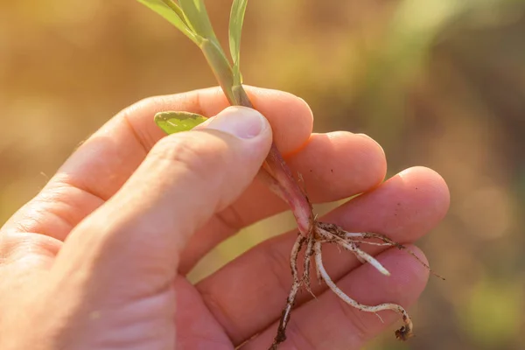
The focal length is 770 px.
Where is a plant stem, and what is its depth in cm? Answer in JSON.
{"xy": [274, 155], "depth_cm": 20.5}
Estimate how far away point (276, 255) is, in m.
0.22
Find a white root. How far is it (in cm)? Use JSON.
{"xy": [359, 305], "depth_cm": 20.4}
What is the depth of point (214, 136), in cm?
17.8
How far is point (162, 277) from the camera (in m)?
0.17
